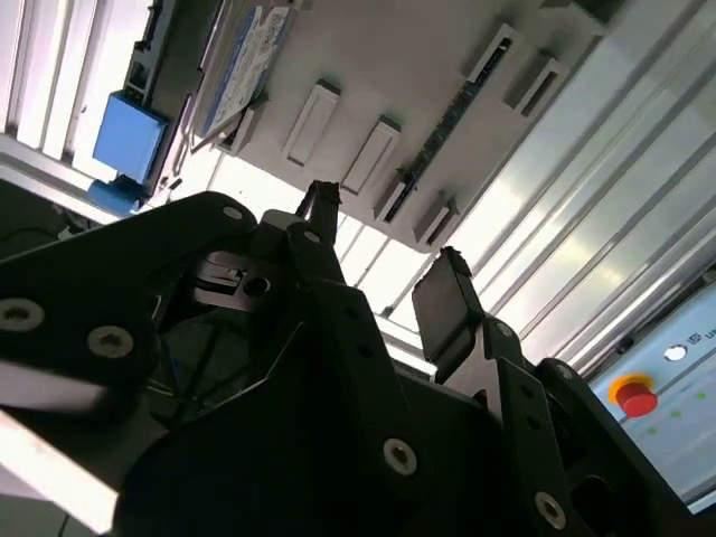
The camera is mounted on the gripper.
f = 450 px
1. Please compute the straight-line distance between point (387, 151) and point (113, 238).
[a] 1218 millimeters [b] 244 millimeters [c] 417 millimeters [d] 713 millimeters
[b] 244 millimeters
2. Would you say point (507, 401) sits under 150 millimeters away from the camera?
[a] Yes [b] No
[a] Yes
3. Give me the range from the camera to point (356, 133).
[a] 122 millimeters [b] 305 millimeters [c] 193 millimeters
[b] 305 millimeters
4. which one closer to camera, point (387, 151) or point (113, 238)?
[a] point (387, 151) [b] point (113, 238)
[b] point (113, 238)
